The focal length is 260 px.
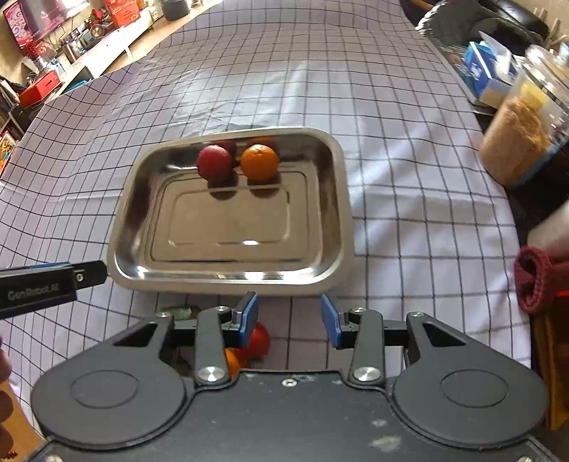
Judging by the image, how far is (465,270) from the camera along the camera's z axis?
9.48 inches

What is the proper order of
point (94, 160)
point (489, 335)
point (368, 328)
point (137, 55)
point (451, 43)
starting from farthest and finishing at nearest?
point (137, 55)
point (451, 43)
point (94, 160)
point (489, 335)
point (368, 328)

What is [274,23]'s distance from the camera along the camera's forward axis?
1.609ft

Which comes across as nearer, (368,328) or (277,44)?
(368,328)

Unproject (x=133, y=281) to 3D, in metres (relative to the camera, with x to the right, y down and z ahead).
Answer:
(-0.155, 0.046, 0.226)

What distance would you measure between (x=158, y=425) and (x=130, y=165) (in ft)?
1.294

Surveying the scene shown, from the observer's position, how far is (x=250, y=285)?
0.218m

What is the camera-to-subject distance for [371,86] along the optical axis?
367 millimetres

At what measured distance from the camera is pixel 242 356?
0.205 metres

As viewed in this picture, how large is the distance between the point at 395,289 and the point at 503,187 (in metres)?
0.231

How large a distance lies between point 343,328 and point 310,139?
238 millimetres

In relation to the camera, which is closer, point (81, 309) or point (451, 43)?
point (81, 309)

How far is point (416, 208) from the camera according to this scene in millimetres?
270

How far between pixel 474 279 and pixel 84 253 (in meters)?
0.485

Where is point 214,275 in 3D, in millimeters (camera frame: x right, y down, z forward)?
(-77, 41, 259)

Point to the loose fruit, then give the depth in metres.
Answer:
[258,341], 0.206 metres

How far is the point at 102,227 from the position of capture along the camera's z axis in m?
0.296

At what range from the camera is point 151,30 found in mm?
2529
